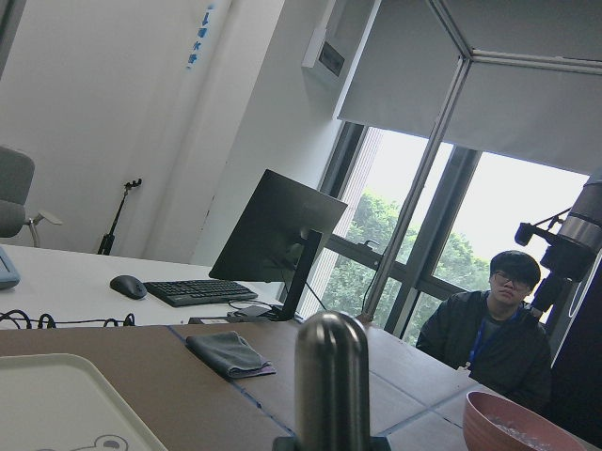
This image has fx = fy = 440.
(1) Tell me the distance from the viewpoint to point 116,123.
A. 5.9 feet
B. 8.6 feet
Solution: B.
(2) Hey, which is nearer the camera, point 483,139 or point 29,391?
A. point 483,139
B. point 29,391
Solution: B.
(3) What's the depth to point 234,173?
A. 8.2 feet
B. 13.7 feet
Solution: A.
(4) 18 feet — is point 541,151 closer than that to the camera?
A. Yes
B. No
Solution: A.
(5) How far away does point 233,318 sit from the point where this was shot?
A. 3.7 feet
B. 1.9 feet
Solution: A.
(6) How far into the scene is point 452,180, counting from the camera?
A. 4.6 feet
B. 8.9 feet
Solution: B.
